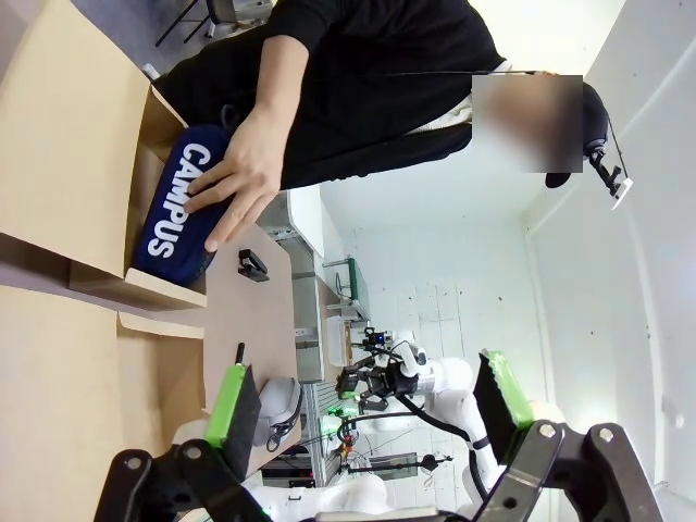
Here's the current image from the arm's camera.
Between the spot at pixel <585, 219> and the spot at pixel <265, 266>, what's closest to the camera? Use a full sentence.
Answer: Of the spot at pixel <585, 219> and the spot at pixel <265, 266>, the lower depth value goes to the spot at pixel <265, 266>.
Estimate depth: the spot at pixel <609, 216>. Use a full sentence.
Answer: The spot at pixel <609, 216> lies at roughly 7.6 feet from the camera.
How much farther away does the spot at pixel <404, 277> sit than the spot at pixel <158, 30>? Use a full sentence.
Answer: The depth gap between the spot at pixel <158, 30> and the farther spot at pixel <404, 277> is 6.5 feet.
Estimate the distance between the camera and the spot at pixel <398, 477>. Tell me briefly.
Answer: The spot at pixel <398, 477> sits 8.9 feet from the camera.
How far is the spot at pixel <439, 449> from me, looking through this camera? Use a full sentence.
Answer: The distance between the lens and the spot at pixel <439, 449> is 9.6 feet.
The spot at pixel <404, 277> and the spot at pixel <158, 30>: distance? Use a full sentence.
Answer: The real-world distance between the spot at pixel <404, 277> and the spot at pixel <158, 30> is approximately 9.3 feet.
